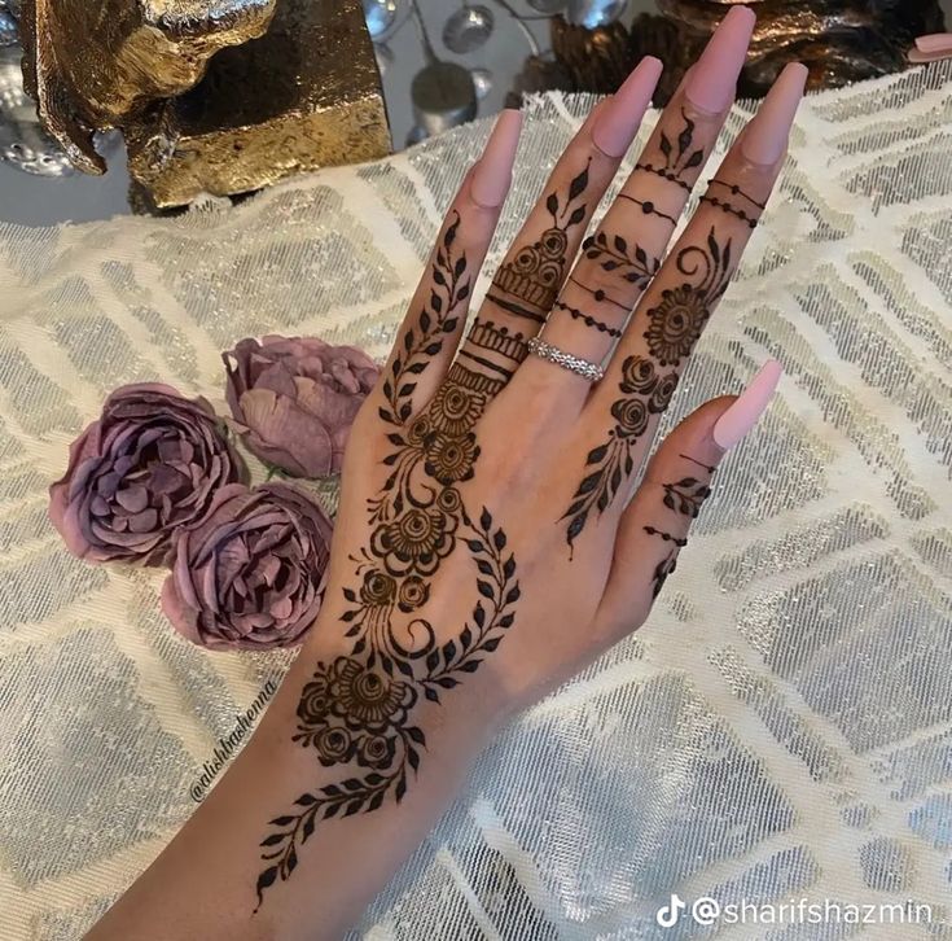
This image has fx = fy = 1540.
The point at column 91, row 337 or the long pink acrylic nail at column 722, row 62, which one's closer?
The long pink acrylic nail at column 722, row 62
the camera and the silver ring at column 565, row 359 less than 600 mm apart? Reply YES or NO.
YES
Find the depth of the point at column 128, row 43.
42.0 cm
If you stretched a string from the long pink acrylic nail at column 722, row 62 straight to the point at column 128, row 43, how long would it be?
16.1 cm
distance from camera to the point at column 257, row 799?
36.5 cm
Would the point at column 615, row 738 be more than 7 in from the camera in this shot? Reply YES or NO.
YES
